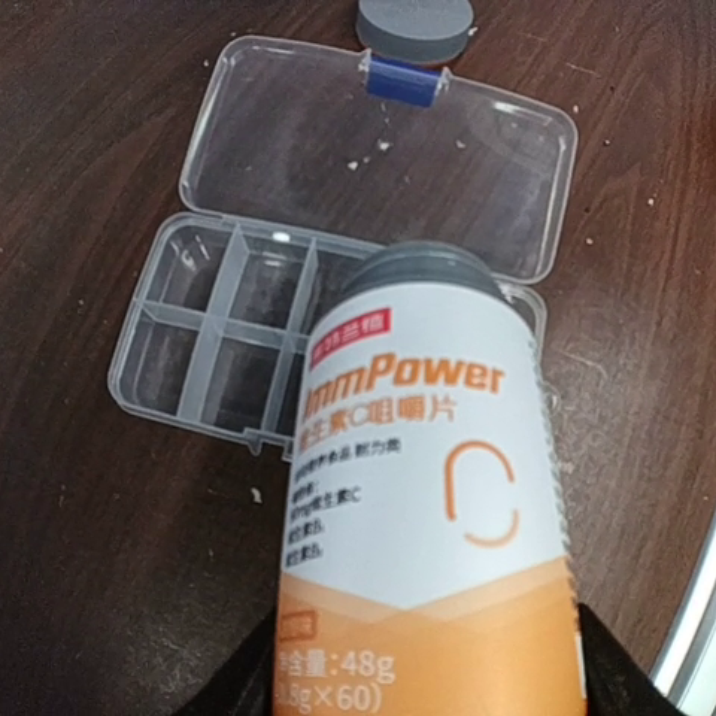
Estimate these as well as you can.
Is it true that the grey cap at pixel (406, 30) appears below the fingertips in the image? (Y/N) N
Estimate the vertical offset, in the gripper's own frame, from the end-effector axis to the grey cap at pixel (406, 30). up 5.7 inches
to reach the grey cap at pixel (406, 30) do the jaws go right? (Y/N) N
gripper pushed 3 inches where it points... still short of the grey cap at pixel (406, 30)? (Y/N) Y
